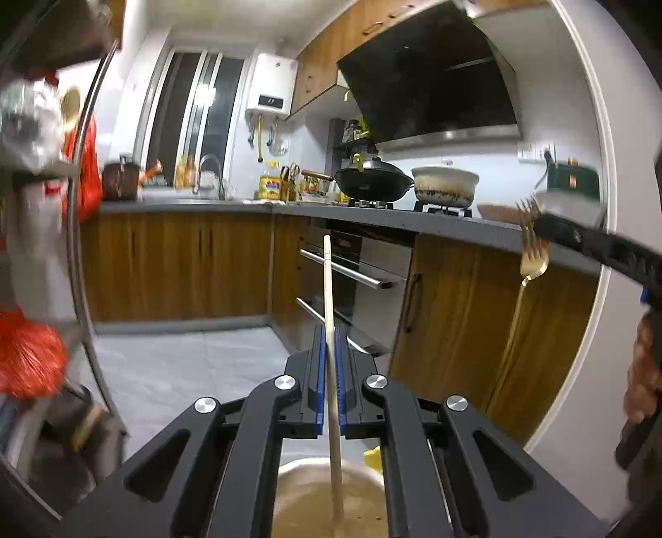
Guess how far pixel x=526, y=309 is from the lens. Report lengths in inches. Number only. 13.3
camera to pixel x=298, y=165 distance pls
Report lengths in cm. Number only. 179.3
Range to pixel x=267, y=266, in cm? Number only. 152.3
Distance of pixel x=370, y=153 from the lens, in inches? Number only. 58.7
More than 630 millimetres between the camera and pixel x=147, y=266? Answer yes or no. yes
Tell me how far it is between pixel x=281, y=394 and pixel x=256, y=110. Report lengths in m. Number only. 2.038
